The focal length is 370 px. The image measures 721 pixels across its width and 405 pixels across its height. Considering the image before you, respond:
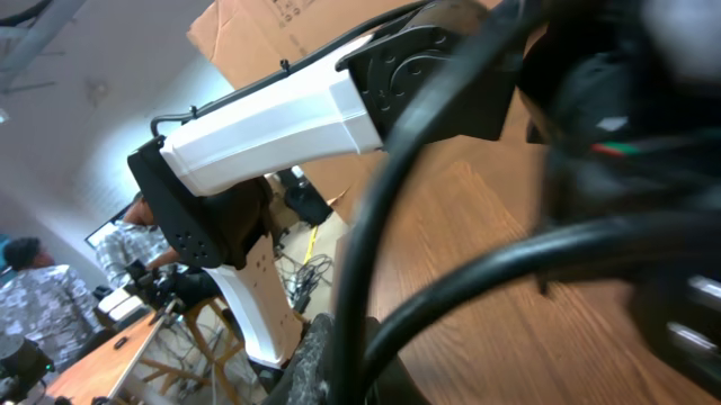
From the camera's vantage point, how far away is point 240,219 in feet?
1.152

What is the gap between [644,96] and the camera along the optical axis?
12.1cm

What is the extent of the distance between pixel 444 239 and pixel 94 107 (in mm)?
4554

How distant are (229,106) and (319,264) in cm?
288.1

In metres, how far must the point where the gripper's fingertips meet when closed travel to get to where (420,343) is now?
0.506

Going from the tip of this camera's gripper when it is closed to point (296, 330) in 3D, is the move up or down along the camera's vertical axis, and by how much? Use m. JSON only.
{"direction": "down", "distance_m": 0.138}

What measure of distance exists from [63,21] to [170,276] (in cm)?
325.4

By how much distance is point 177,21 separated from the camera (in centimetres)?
366.7

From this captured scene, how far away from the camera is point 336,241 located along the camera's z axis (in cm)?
323.6

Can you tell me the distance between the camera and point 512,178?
0.750 m

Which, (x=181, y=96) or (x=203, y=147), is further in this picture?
(x=181, y=96)

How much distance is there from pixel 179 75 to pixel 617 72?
440.3 centimetres

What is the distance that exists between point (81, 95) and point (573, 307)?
4.889 metres

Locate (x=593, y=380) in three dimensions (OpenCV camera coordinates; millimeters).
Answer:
(241, 185, 371)

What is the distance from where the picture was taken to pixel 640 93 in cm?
12.3

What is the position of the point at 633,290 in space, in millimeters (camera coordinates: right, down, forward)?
(85, 28, 112)

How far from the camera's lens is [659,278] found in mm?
101

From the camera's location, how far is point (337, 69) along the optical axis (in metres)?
0.192

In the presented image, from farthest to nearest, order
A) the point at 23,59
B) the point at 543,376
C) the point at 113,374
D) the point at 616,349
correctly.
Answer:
the point at 23,59
the point at 113,374
the point at 543,376
the point at 616,349

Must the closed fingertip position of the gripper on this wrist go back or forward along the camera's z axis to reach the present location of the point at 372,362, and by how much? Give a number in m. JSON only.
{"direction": "back", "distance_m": 0.026}

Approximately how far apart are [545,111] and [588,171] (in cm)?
7.2

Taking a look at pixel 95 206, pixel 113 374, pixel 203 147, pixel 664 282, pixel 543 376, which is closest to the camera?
pixel 664 282

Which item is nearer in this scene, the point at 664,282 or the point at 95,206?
the point at 664,282

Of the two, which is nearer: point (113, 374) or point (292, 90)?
point (292, 90)

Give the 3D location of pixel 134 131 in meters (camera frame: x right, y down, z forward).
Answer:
(-2.490, -0.779, 4.059)

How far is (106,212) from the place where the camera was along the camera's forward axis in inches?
173.03

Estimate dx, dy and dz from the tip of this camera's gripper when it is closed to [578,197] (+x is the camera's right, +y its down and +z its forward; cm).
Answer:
(6.4, -3.6, 1.0)
